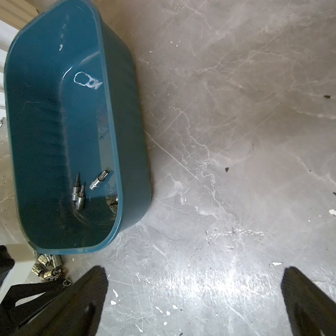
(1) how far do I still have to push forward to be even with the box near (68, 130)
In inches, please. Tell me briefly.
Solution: About 8.5 inches, forward only.
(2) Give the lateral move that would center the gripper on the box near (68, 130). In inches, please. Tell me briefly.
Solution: From here, 7.3 inches to the left.
